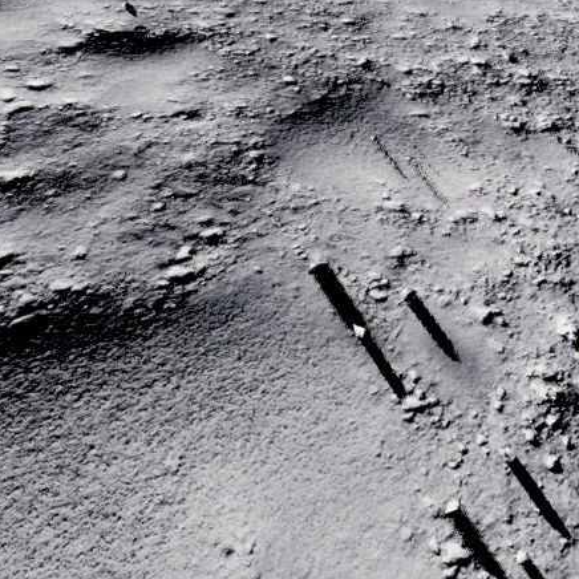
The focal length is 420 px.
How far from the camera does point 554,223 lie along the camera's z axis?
1.72m

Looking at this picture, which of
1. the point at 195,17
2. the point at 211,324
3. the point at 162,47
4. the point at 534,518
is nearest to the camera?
the point at 534,518

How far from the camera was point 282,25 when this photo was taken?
9.12 feet

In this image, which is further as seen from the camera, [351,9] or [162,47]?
[351,9]

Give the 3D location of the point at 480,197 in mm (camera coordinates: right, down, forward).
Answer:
(820, -390, 1802)

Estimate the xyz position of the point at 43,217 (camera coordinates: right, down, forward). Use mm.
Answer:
(-856, -246, 1556)

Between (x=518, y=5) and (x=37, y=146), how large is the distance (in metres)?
3.75

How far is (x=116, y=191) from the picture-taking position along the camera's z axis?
1.67m

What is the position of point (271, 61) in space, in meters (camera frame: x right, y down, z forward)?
(-0.09, -1.26, 2.46)

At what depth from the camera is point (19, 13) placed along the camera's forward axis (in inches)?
100

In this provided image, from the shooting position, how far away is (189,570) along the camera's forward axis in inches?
34.6

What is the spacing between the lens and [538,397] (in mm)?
1187

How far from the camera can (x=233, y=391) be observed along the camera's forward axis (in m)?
1.15

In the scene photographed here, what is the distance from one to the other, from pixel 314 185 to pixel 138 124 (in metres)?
0.84

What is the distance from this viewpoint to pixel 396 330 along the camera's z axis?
132 centimetres

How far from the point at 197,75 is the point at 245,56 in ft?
1.14

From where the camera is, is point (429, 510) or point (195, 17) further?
point (195, 17)

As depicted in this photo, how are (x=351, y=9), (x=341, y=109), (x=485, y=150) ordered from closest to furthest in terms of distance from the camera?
1. (x=485, y=150)
2. (x=341, y=109)
3. (x=351, y=9)

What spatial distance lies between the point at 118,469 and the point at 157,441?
0.34 ft

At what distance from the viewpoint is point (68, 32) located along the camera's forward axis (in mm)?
2461

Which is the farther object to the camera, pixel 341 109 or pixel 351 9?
pixel 351 9

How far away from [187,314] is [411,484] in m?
0.79

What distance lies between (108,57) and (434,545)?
8.48 feet
